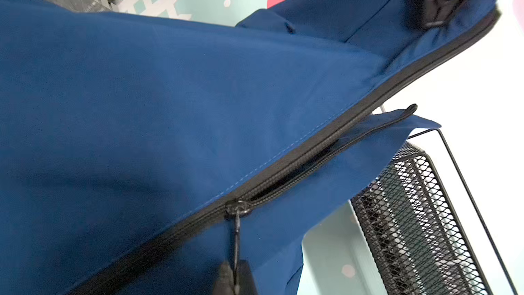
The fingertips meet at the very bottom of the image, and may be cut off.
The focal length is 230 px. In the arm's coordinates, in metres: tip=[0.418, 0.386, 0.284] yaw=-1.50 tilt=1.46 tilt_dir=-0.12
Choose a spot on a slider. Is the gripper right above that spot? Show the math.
Slider: pixel (238, 209)
Where the gripper would land: (199, 289)
Gap right in the picture ≈ -0.011 m (measured parallel to the ground, though from here the point appears right of the landing spot)
Gap up in the picture ≈ 0.023 m
Picture right, in the arm's axes = (cos(yaw), sin(yaw)) = (cos(-1.50), sin(-1.50)) = (0.071, -0.997)
Picture up, in the arm's axes = (-sin(yaw), cos(yaw)) = (0.997, 0.071)
Move = gap right × picture right + gap up × picture up = -0.011 × (0.071, -0.997) + 0.023 × (0.997, 0.071) = (0.022, 0.013) m
New position = tip + move = (0.418, 0.386) + (0.022, 0.013) = (0.440, 0.399) m
Length of the move = √(0.022² + 0.013²) = 0.026 m
Lined up (within 0.02 m)? 0.026 ≥ 0.02, so no
